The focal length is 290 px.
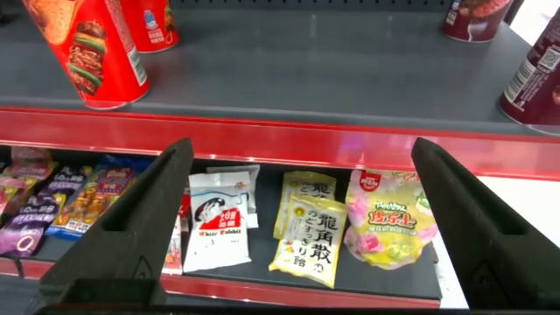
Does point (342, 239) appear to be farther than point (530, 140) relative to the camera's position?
Yes

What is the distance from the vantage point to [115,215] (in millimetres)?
82

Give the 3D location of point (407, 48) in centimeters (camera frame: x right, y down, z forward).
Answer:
(16.4, -13.8, 36.7)

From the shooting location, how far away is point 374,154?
0.259 meters

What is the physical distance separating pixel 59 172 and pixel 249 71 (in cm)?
73.9

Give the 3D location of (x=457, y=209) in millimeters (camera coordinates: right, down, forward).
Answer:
(57, 17, 92)

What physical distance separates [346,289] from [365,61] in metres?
0.449

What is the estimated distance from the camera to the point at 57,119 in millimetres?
277

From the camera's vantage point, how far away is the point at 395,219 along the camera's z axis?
53.1cm

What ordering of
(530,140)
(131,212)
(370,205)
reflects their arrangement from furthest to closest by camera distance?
(370,205) → (530,140) → (131,212)

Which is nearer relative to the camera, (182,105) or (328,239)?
(182,105)

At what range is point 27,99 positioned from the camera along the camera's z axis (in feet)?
1.006

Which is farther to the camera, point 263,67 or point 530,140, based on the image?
point 263,67

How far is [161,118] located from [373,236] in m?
0.460

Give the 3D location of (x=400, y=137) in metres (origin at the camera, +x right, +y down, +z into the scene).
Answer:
(0.106, -0.016, 0.252)

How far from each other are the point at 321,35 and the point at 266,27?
0.086 metres

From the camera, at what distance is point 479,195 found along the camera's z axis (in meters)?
0.091

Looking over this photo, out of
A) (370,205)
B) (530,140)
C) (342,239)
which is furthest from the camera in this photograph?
(342,239)

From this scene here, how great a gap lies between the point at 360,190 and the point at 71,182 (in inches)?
28.83

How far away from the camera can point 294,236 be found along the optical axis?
62.6cm

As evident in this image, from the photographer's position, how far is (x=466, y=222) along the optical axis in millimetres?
87

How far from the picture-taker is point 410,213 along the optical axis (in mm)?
514

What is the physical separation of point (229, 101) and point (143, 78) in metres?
0.092
